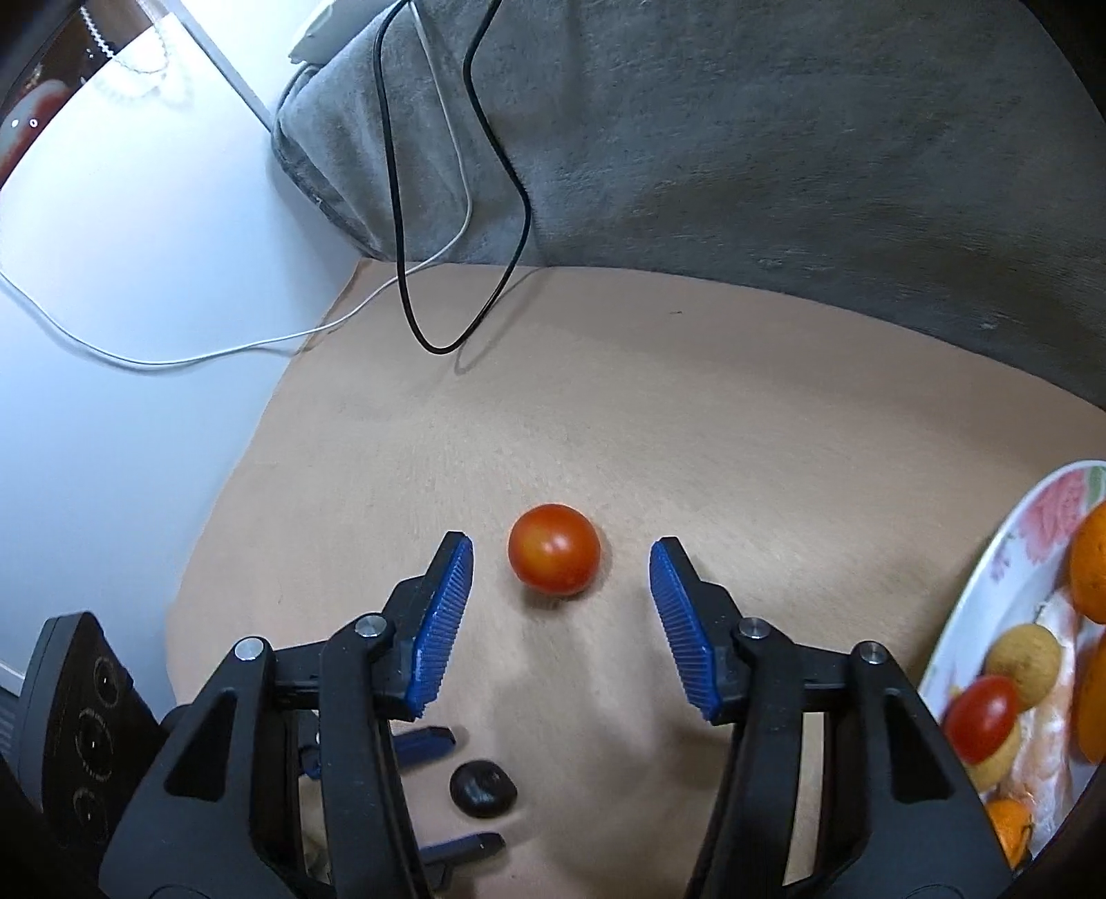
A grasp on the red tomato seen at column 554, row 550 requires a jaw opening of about 3.2 cm.
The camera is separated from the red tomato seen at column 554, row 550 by 13.2 cm.
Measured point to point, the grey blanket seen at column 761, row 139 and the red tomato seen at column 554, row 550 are 16.1 cm apart.
